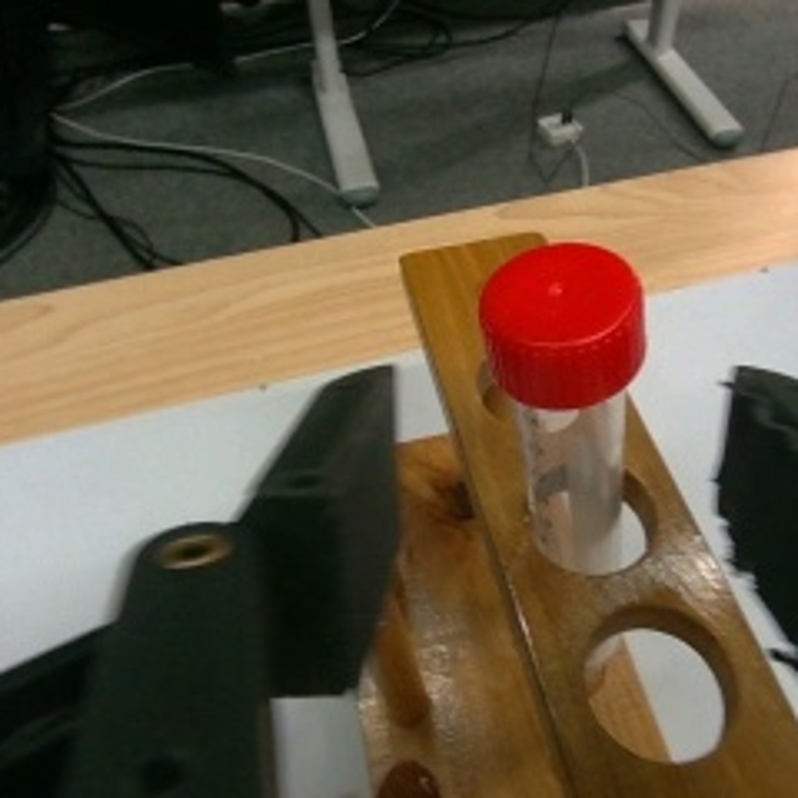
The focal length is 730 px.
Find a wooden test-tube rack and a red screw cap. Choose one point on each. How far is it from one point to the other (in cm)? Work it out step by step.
Wooden test-tube rack: pixel (487, 723), depth ≈ 16.8 cm
Red screw cap: pixel (560, 297), depth ≈ 8.9 cm
Gap across the image ≈ 8.9 cm
Depth gap = 16.8 - 8.9 = 7.9 cm
Total distance = √(gap across the image² + depth gap²) = √(8.9² + 7.9²) = 11.9 cm
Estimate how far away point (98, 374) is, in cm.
27.7
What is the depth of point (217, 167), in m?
1.386
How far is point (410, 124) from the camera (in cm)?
148.3
